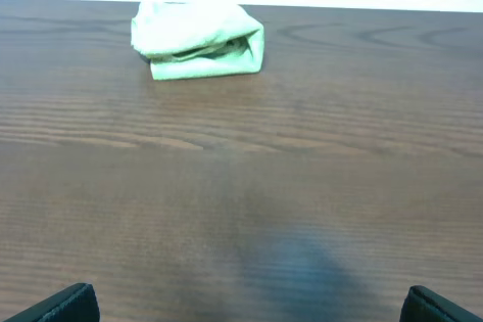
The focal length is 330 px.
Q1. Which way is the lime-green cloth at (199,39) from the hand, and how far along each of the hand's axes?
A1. 5.1 cm left; 5.6 cm up; 32.1 cm forward.

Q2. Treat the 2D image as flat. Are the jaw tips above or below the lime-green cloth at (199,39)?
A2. Below.

